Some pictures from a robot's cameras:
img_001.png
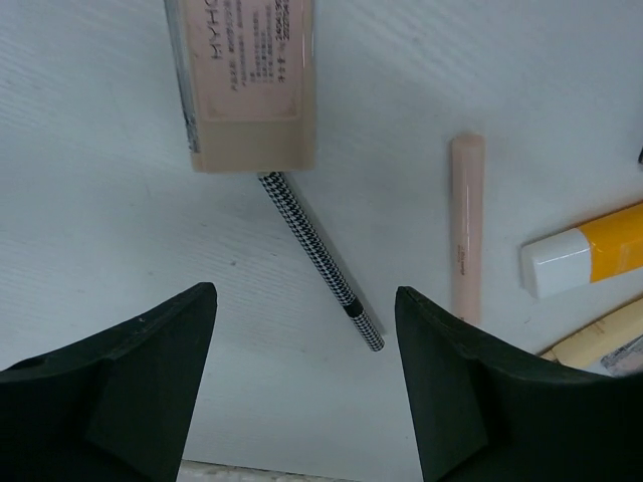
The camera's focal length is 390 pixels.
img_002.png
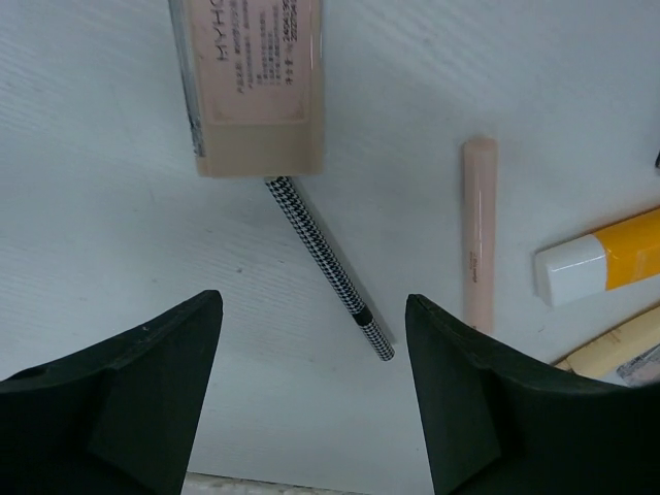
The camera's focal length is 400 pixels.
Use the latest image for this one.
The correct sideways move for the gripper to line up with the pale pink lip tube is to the right.
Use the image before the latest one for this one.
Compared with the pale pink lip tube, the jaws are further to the left in the image.
